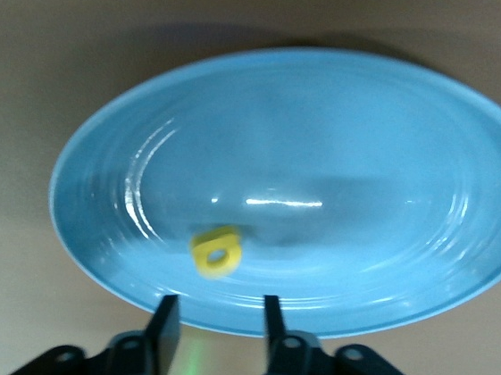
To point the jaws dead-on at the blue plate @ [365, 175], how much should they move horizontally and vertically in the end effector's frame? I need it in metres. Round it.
Right 0.06 meters, then up 0.07 meters

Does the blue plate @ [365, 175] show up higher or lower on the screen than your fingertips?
Higher

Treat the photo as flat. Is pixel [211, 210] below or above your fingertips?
Above

